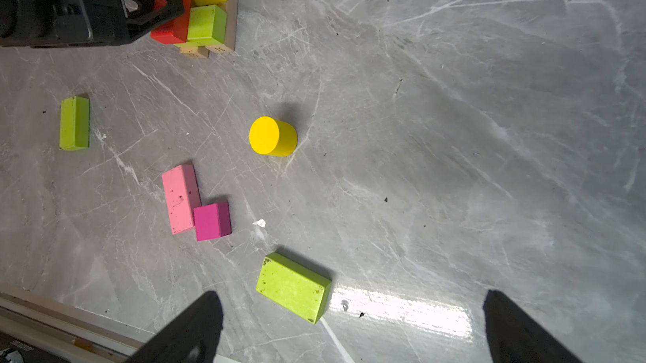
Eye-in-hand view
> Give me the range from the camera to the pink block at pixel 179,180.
26.8 centimetres
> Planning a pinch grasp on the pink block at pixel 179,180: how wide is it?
3.3 centimetres
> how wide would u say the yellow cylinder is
2.8 centimetres
